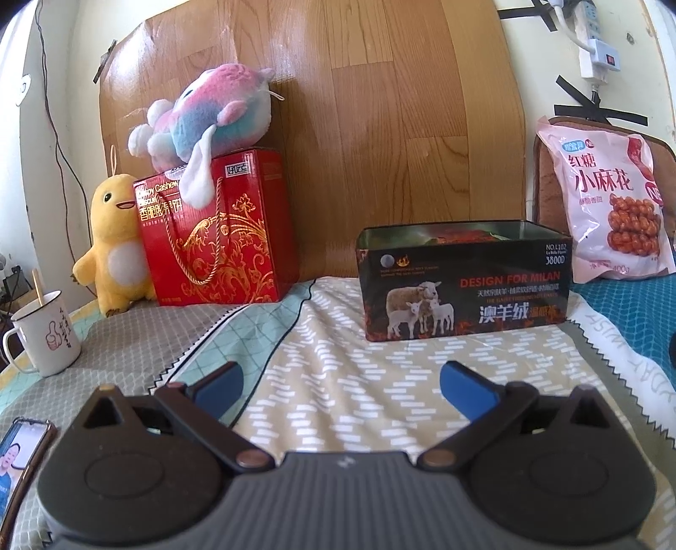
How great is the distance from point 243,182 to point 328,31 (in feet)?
0.850

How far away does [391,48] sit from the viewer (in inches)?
13.13

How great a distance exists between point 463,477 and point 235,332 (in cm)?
28.4

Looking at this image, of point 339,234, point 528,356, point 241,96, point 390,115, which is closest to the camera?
point 528,356

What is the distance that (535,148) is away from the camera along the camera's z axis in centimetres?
36.2

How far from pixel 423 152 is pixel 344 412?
1.135 ft

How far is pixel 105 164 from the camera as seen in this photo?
1.603ft

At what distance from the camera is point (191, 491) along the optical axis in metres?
0.045

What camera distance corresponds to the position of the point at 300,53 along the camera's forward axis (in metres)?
0.353

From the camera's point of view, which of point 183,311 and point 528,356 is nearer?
point 528,356

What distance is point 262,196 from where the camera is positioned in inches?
13.59

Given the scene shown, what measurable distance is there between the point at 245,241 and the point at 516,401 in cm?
34.8

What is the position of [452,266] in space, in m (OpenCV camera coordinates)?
(0.085, -0.019, 0.241)

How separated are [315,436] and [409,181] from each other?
353 mm

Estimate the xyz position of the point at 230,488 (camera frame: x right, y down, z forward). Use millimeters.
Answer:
(-22, 38, 49)

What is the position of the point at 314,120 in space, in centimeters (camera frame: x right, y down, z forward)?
(-4.4, -23.7, 39.2)

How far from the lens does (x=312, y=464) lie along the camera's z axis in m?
0.057

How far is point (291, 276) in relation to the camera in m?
0.437

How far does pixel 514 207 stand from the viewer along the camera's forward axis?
0.409 m

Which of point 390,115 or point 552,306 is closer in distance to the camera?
point 552,306

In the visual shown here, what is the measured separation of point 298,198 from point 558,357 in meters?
0.382

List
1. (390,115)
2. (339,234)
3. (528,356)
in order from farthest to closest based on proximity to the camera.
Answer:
(339,234)
(390,115)
(528,356)

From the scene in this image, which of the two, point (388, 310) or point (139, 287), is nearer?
point (388, 310)
